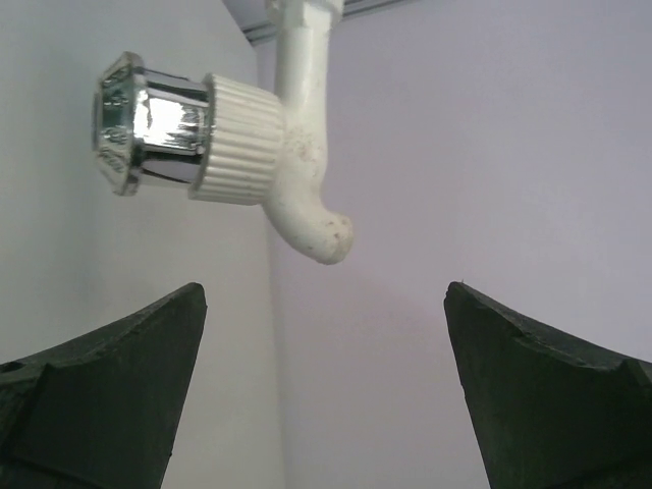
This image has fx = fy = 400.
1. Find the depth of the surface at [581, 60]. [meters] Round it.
0.72 meters.
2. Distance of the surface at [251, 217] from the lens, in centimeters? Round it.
72 centimeters.
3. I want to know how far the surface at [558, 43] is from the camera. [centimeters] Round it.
73 centimeters.
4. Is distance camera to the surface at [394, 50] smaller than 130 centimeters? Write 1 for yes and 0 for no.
1
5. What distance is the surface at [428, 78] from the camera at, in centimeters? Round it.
78 centimeters.
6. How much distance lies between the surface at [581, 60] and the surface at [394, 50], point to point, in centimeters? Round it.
34 centimeters.
